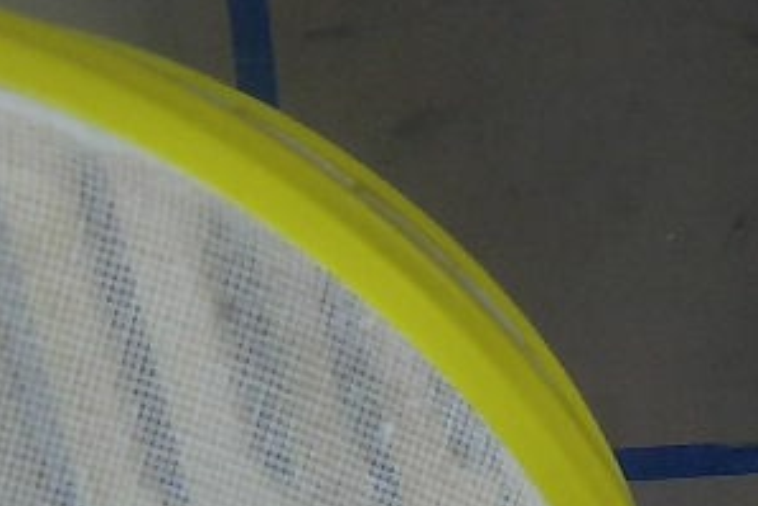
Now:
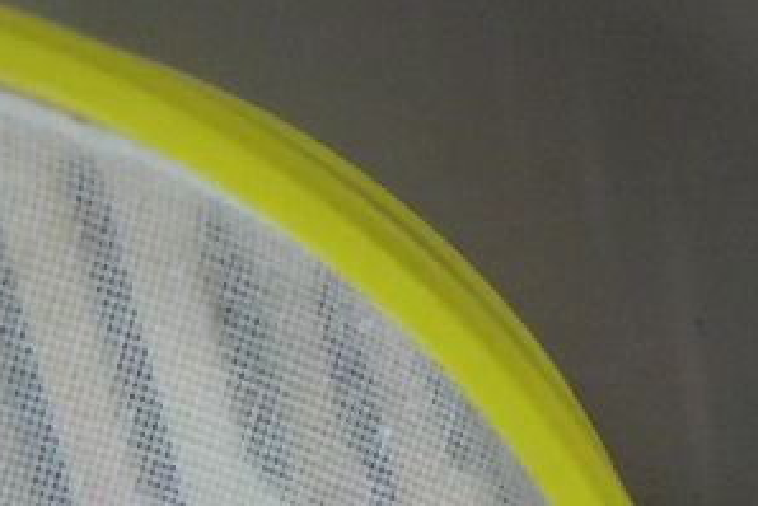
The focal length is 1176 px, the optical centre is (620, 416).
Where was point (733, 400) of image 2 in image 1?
hidden
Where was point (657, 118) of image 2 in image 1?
out of view
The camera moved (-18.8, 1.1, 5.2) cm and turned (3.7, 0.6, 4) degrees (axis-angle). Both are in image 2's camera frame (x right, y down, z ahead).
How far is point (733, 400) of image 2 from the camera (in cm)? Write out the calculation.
Match in image 1: hidden, so can't triangulate
Depth by eye: about 25.7 cm
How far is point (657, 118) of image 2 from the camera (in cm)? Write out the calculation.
Match in image 1: out of view, so can't triangulate
Depth by eye: about 24.4 cm
